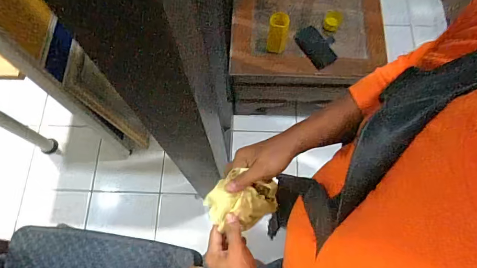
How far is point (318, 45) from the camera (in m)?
1.252
